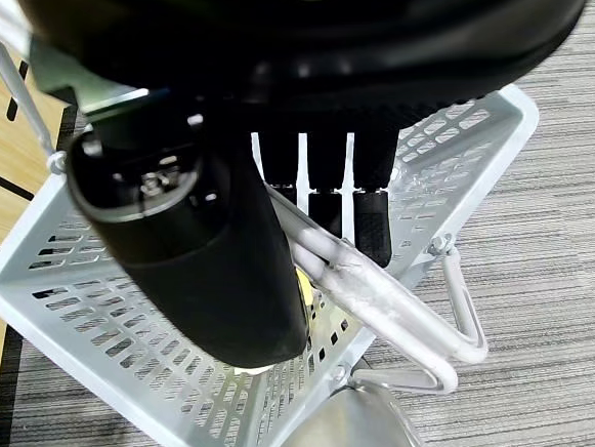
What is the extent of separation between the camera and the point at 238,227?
6.4cm

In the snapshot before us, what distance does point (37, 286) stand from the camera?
265 mm

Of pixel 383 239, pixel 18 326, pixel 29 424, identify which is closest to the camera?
pixel 383 239

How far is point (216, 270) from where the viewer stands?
0.07 metres

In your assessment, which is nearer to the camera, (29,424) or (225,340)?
(225,340)

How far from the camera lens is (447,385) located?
0.11m

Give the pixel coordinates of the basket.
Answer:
(111, 333)

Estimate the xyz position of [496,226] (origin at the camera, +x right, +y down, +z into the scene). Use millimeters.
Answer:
(440, 6, 672)

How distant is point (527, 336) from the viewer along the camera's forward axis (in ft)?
1.91

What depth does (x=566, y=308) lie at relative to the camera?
600 mm

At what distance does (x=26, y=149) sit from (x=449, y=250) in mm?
807

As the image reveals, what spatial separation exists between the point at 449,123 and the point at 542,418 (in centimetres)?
59.3

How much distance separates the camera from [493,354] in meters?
0.57

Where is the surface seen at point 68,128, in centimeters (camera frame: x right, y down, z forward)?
(-55.9, -23.1, 77.4)

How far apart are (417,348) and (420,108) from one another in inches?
3.01

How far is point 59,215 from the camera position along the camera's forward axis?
262 mm

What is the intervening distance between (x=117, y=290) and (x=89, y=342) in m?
0.07

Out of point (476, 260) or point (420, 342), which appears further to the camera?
point (476, 260)
